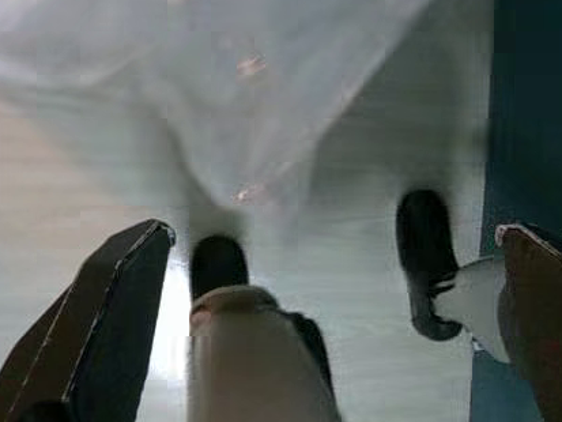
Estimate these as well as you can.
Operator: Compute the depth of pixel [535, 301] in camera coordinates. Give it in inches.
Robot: 3.8 inches
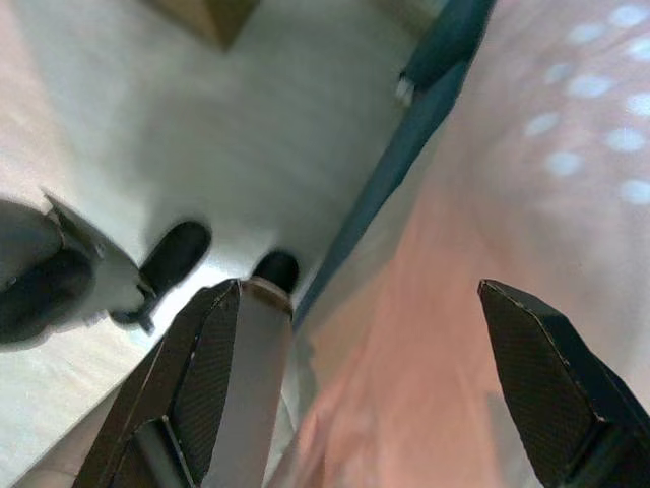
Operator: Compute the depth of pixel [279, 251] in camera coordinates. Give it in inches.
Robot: 24.7 inches
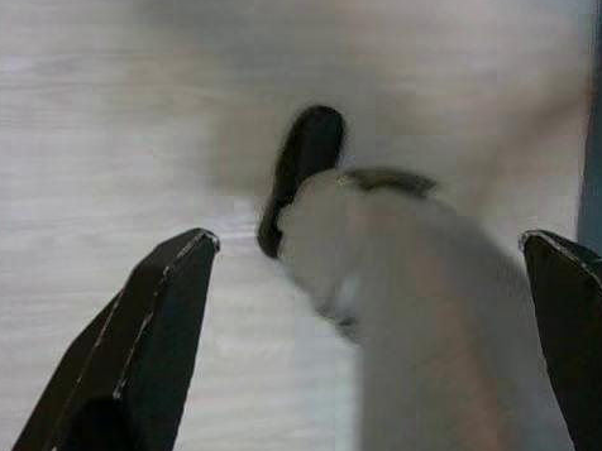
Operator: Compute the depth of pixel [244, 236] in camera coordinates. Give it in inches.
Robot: 26.3 inches
